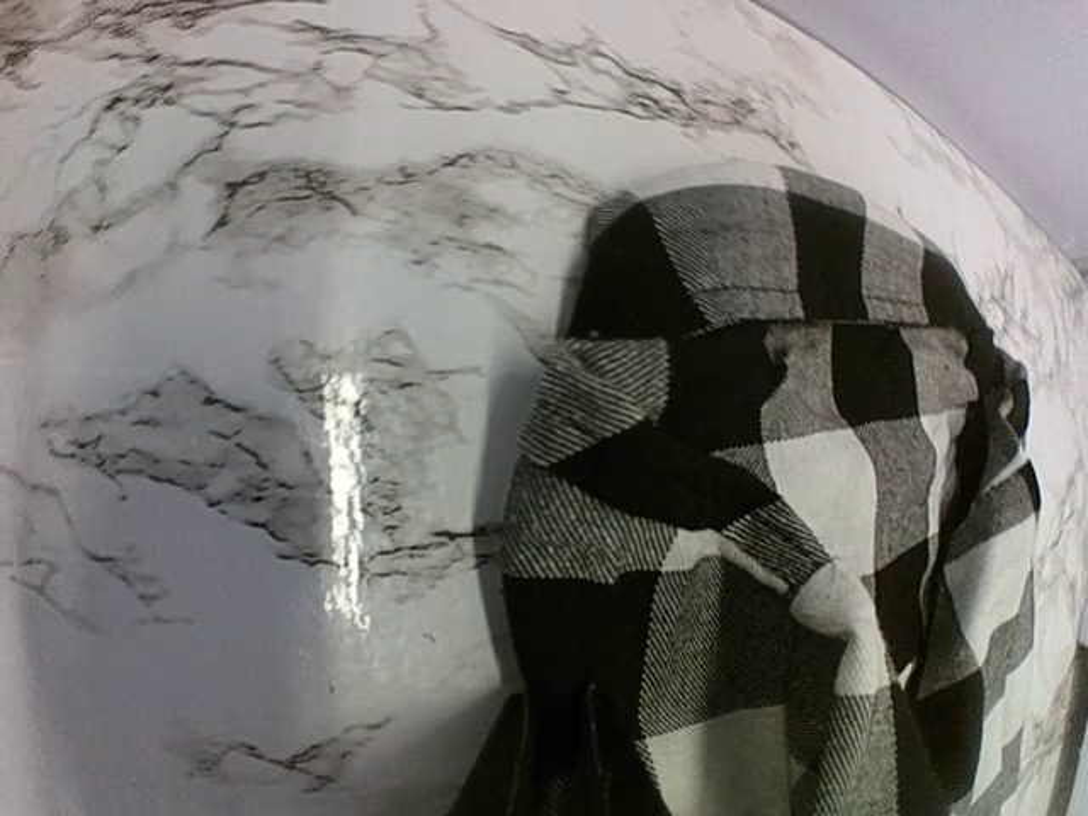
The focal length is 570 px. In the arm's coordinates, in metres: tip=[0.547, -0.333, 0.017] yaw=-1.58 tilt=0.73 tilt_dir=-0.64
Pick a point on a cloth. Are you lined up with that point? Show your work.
Cloth: pixel (772, 502)
Where the gripper would land if it went straight down: (560, 717)
Error right in the picture ≈ 0.039 m
Error up in the picture ≈ 0.037 m
Picture right, in the arm's axes = (cos(yaw), sin(yaw)) = (cos(-1.58), sin(-1.58)) = (-0.009, -1.000)
Picture up, in the arm's axes = (-sin(yaw), cos(yaw)) = (1.000, -0.009)
Move = error right × picture right + error up × picture up = 0.039 × (-0.009, -1.000) + 0.037 × (1.000, -0.009) = (0.037, -0.039) m
Goal = tip + move = (0.547, -0.333) + (0.037, -0.039) = (0.584, -0.372) m
Length of the move = √(0.037² + (-0.039)²) = 0.054 m
Lined up (within 0.02 m)? 0.054 ≥ 0.02, so no
